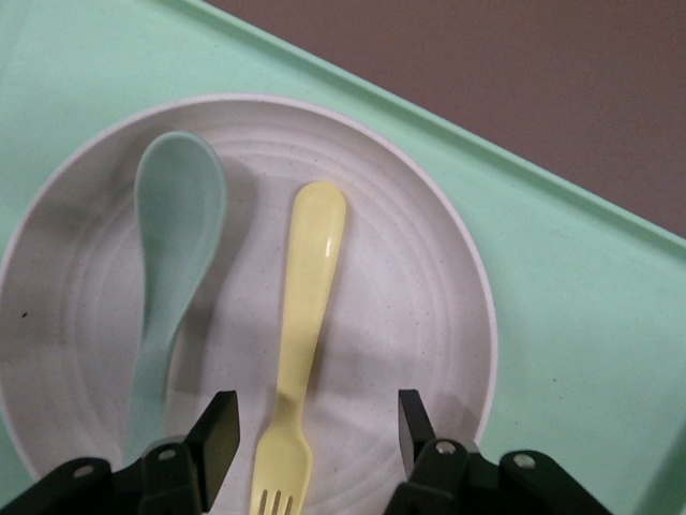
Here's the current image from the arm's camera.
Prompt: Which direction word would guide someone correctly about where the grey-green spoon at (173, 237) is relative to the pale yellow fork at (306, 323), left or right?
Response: Left

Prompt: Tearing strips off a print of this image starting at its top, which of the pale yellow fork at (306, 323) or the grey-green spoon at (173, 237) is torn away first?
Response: The grey-green spoon

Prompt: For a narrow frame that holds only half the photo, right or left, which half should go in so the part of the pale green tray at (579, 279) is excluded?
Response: Left

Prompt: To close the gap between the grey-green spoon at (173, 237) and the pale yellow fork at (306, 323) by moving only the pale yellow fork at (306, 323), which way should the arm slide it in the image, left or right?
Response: Left

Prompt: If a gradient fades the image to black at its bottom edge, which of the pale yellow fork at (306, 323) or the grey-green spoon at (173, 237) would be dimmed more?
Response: The pale yellow fork

